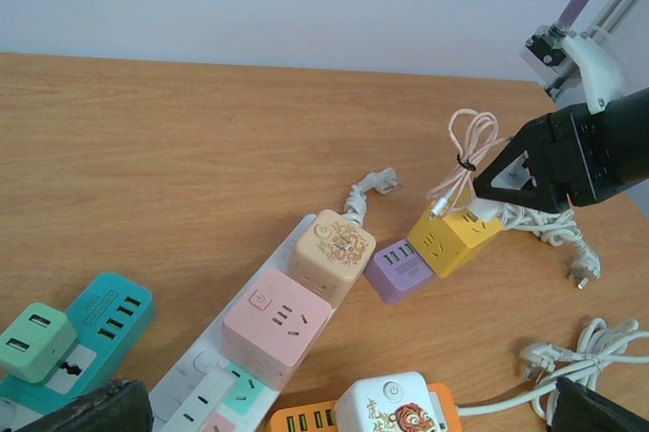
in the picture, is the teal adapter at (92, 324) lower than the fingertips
no
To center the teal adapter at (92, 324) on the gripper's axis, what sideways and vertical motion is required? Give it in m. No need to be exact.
left 0.19 m / down 0.11 m
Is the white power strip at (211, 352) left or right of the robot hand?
left
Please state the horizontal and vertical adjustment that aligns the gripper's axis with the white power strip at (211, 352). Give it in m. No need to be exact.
left 0.11 m / down 0.14 m
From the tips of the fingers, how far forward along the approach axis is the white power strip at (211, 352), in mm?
193 mm
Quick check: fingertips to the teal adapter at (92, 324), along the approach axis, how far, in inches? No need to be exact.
7 in
